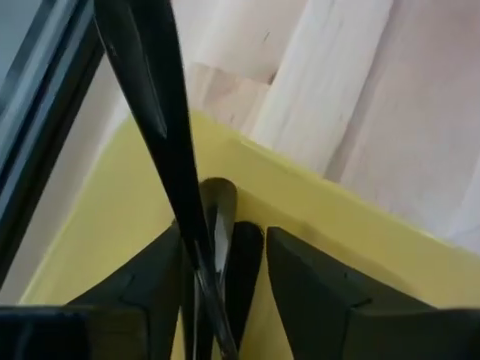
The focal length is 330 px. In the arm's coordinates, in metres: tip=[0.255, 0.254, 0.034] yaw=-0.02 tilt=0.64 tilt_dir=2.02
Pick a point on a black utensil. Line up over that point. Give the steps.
Black utensil: pixel (164, 120)
Spot straight below the gripper: (225, 239)
Offset right in the picture ~ 0.003 m
Offset up in the picture ~ 0.020 m
Picture right, in the arm's axes = (cos(yaw), sin(yaw)) = (cos(-0.02), sin(-0.02)) = (1.000, -0.020)
Picture up, in the arm's axes = (-sin(yaw), cos(yaw)) = (0.020, 1.000)
Move = offset right * picture right + offset up * picture up = 0.003 * (1.000, -0.020) + 0.020 * (0.020, 1.000) = (0.003, 0.020) m
Goal = tip + move = (0.255, 0.254) + (0.003, 0.020) = (0.258, 0.274) m
Length of the move = sqrt(0.003**2 + 0.020**2) = 0.02022 m
Lined up before the move (within 0.02 m)? 0.02022 >= 0.02, so no
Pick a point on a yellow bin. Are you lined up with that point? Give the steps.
Yellow bin: pixel (323, 204)
Spot straight below the gripper: (225, 239)
Offset right in the picture ~ 0.034 m
Offset up in the picture ~ 0.016 m
Picture right, in the arm's axes = (cos(yaw), sin(yaw)) = (cos(-0.02), sin(-0.02)) = (1.000, -0.020)
Picture up, in the arm's axes = (-sin(yaw), cos(yaw)) = (0.020, 1.000)
Move = offset right * picture right + offset up * picture up = 0.034 * (1.000, -0.020) + 0.016 * (0.020, 1.000) = (0.034, 0.015) m
Goal = tip + move = (0.255, 0.254) + (0.034, 0.015) = (0.289, 0.269) m
Length of the move = sqrt(0.034**2 + 0.015**2) = 0.037 m
Lined up (within 0.02 m)? 0.037 >= 0.02, so no
